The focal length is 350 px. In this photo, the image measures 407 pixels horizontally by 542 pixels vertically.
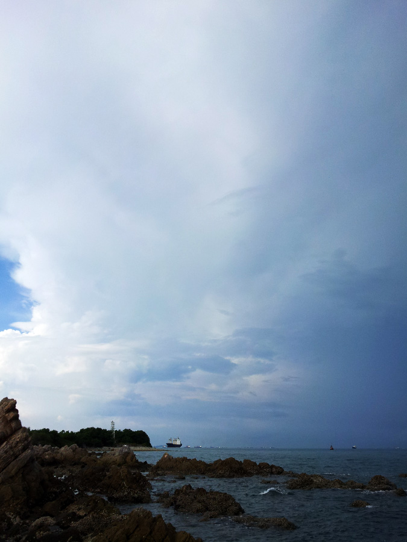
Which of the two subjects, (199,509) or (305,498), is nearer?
(199,509)

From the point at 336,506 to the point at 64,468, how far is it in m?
41.8

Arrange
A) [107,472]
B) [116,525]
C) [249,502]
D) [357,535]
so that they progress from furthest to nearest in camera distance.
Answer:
[107,472]
[249,502]
[357,535]
[116,525]

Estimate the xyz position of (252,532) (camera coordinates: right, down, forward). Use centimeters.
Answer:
(341, 1830, 2456)

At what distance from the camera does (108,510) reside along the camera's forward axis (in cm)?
2473

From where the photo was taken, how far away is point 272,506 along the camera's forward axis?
3338 cm

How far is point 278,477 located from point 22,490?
4280 cm

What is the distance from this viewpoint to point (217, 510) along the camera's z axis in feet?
96.0

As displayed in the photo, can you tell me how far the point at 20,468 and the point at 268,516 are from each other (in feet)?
70.1

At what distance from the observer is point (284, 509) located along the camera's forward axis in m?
32.6

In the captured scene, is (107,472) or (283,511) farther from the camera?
(107,472)

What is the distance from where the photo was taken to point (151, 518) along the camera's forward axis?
63.9ft

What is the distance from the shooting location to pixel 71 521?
23203mm

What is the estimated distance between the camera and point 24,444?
106ft

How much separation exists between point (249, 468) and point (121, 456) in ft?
76.4

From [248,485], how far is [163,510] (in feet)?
70.1

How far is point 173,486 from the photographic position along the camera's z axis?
45781mm

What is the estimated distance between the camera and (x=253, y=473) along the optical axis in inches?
2434

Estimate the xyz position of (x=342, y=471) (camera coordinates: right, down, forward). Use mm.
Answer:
(26372, 38074, 66562)

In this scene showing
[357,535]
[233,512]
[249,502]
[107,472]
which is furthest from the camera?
[107,472]

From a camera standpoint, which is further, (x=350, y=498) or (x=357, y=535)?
(x=350, y=498)

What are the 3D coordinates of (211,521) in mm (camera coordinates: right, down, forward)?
(652, 19388, 27141)

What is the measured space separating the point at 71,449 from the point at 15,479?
143ft
